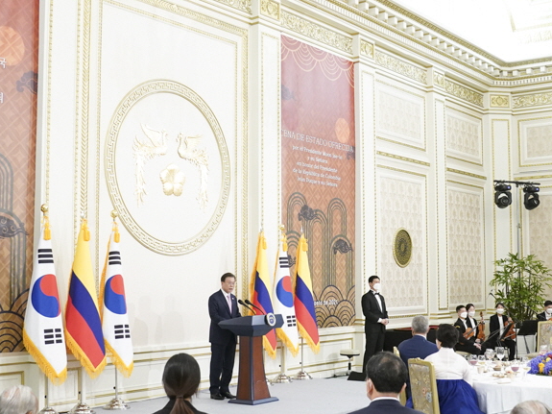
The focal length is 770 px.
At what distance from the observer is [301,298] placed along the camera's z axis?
10537mm

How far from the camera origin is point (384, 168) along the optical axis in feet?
42.2

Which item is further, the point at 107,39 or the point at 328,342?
the point at 328,342

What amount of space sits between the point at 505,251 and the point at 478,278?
901 millimetres

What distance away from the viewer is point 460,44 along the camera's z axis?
1404 cm

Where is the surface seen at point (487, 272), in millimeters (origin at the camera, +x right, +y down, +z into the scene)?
(4394, 1360, 15564)

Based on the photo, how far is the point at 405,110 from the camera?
1351 centimetres

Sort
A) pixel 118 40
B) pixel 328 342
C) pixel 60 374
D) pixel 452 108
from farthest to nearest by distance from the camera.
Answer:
1. pixel 452 108
2. pixel 328 342
3. pixel 118 40
4. pixel 60 374

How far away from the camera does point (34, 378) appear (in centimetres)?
789

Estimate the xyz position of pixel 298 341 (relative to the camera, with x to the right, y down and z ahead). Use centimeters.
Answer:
(30, 179, 1020)

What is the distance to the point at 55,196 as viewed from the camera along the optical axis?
27.0 feet

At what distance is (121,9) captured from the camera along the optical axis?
9.15m

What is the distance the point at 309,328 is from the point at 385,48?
5.25 m

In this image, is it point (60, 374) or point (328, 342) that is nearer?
point (60, 374)

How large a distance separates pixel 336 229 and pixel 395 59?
11.6 feet

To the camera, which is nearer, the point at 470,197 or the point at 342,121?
the point at 342,121

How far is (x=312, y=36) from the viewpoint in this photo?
1165cm

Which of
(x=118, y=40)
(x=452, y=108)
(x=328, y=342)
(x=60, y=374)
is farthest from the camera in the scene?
(x=452, y=108)

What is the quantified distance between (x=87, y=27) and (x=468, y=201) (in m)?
8.99

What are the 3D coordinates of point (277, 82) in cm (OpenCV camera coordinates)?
(4, -174, 1084)

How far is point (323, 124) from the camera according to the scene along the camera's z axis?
1167cm

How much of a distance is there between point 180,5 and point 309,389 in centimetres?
510

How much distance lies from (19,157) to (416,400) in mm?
4649
